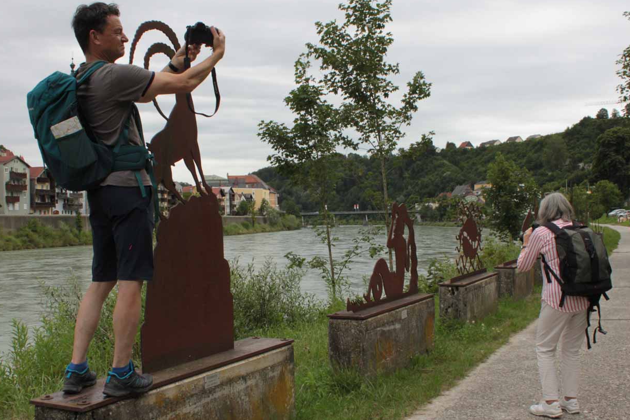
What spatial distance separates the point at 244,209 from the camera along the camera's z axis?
6965 centimetres

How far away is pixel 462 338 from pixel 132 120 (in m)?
5.41

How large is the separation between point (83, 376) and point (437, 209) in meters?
10.5

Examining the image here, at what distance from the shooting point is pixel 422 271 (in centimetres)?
1528

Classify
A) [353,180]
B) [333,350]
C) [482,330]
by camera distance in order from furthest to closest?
[353,180], [482,330], [333,350]

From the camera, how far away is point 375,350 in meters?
5.52

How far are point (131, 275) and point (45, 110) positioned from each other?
2.68 feet

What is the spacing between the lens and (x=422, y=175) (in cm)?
1343

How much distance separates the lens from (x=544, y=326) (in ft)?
15.8

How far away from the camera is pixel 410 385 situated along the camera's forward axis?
547cm

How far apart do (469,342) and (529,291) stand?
4.97 metres

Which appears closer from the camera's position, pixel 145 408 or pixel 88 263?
pixel 145 408

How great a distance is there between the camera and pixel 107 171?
3.03 m

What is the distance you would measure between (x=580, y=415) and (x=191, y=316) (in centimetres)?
275

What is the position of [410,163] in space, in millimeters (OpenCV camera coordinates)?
(1671, -814, 12195)

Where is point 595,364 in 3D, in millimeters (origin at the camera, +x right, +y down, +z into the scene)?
(2548, 1404, 6306)

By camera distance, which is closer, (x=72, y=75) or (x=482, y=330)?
(x=72, y=75)

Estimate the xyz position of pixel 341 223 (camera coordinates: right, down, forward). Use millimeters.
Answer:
(689, 351, 18199)

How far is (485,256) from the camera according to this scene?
1523 centimetres

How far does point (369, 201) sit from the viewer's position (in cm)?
1204

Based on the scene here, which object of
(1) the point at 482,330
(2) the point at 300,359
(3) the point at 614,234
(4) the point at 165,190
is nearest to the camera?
(4) the point at 165,190

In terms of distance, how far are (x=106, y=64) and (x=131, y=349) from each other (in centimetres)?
129

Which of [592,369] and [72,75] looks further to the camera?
[592,369]
